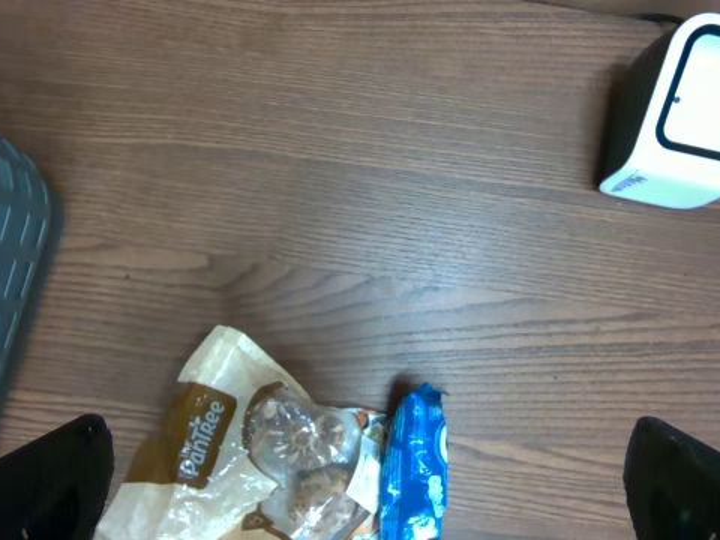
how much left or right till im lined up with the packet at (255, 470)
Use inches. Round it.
3 inches to the left

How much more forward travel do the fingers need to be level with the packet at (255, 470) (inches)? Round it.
about 7 inches

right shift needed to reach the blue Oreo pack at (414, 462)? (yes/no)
yes

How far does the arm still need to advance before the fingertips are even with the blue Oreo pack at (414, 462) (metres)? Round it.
about 0.18 metres

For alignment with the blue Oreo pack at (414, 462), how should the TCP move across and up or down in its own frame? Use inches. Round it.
1 inch to the right; 8 inches down

